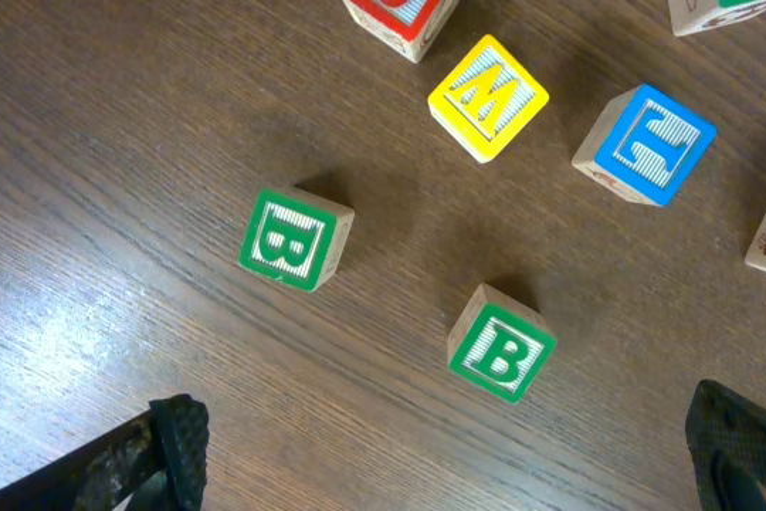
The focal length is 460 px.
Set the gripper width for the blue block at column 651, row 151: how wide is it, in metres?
About 0.030 metres
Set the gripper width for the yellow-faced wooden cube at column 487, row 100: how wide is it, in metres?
About 0.031 metres
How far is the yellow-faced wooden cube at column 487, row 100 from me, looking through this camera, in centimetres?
About 15.1 centimetres
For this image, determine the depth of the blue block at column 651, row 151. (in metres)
About 0.153 metres
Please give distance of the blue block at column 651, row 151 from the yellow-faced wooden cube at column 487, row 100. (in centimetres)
About 5.8 centimetres
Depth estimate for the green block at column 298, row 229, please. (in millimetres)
About 164 millimetres
